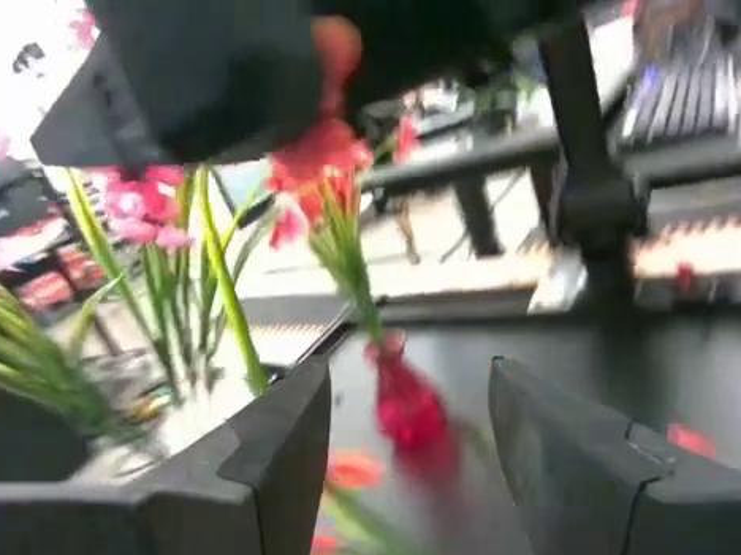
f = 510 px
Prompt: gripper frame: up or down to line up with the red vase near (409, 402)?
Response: down

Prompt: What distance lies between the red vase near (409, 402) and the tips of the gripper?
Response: roughly 0.369 metres

